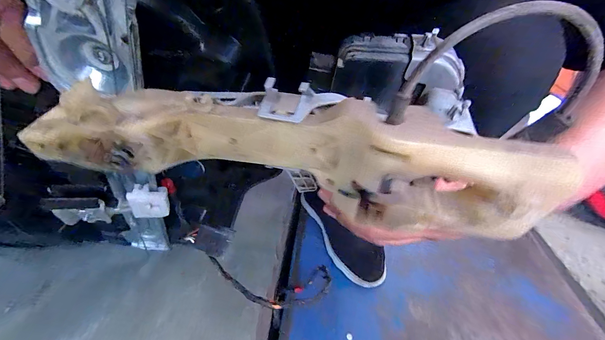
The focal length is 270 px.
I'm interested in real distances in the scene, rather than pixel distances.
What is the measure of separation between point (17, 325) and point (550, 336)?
2.974ft

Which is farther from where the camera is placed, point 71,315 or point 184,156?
point 71,315

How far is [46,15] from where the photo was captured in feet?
0.54

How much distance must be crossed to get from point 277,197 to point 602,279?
704 millimetres

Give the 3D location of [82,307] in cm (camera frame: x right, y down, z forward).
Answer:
(-38.0, 23.8, 45.9)

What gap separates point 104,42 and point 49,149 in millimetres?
78

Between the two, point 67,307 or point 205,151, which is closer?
point 205,151

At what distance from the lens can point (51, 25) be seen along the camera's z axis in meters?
0.17

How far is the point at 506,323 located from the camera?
1.601 ft

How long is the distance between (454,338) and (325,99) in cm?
51.2

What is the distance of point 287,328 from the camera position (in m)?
0.45

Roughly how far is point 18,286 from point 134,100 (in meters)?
0.59

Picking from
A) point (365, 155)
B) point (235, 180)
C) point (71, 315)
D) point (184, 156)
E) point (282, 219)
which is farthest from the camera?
point (282, 219)

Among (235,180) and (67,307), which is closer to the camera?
(235,180)

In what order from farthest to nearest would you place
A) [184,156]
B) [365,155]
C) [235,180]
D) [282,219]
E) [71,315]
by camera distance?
[282,219]
[71,315]
[235,180]
[184,156]
[365,155]

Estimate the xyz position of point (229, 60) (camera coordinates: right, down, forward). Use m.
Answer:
(-0.059, -0.089, 0.215)

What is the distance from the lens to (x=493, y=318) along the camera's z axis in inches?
19.54

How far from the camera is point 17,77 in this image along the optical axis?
0.648 feet

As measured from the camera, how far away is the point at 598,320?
1.574 feet

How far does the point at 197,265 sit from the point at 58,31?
1.483 ft

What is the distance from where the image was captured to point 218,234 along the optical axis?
11.70 inches

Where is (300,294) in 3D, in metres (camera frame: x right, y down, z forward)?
(-0.004, 0.226, 0.482)

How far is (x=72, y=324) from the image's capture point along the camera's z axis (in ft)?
1.43
